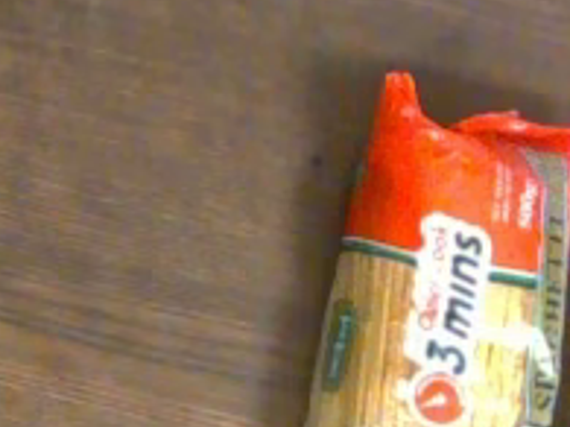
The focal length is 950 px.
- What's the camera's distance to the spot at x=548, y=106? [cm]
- 42.0 cm
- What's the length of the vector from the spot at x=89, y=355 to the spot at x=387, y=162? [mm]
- 134 mm
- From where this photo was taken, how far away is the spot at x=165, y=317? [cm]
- 37.6 cm
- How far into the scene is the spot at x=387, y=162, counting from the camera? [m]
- 0.364 m
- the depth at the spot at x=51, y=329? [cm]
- 36.7 cm
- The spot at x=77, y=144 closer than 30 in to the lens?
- Yes
